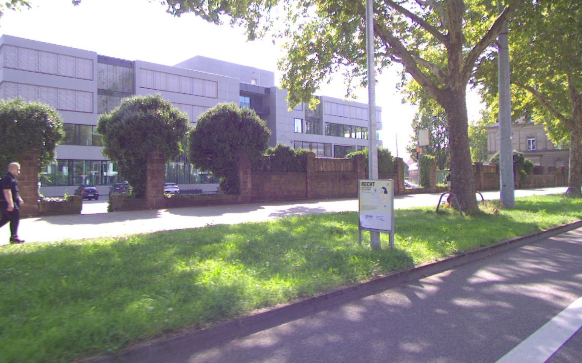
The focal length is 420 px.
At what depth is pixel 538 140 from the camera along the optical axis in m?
72.4

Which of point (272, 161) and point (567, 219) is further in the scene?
point (272, 161)

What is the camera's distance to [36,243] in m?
7.46

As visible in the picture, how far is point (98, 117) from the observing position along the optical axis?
52.6ft

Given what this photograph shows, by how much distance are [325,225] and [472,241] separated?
305cm

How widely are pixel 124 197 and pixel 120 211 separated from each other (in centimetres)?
83

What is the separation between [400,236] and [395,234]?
50cm

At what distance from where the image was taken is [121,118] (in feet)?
53.0

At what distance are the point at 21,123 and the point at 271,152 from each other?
11558 mm

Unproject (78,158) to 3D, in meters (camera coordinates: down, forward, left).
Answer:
(-2.53, 46.66, 24.64)

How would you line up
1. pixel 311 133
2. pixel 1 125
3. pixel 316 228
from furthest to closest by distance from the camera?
1. pixel 311 133
2. pixel 1 125
3. pixel 316 228

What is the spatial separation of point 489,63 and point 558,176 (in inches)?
1421

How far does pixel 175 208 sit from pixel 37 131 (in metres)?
5.50

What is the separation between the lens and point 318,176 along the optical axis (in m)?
23.6

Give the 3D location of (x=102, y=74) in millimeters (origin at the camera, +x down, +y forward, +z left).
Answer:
(-12478, 48804, 22827)

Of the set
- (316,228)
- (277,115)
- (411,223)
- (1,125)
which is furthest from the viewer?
(277,115)

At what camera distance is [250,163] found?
779 inches

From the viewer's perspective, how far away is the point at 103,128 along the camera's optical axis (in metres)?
16.5

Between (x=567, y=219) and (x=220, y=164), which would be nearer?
(x=567, y=219)

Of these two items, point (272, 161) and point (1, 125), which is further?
point (272, 161)

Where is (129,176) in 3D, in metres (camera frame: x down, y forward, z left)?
(-0.20, 16.08, 6.37)

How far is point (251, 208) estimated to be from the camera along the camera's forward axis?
1594 centimetres

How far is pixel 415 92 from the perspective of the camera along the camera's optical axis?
90.3 ft
